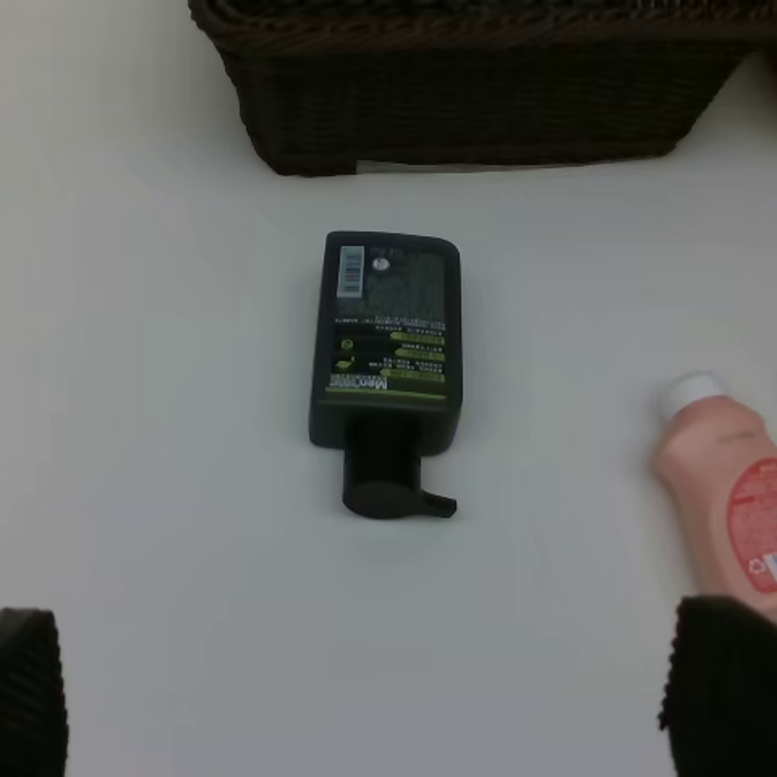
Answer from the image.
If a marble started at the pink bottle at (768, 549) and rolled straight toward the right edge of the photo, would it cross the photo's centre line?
no
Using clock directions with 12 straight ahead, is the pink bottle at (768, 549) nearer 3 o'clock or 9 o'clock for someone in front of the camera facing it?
9 o'clock
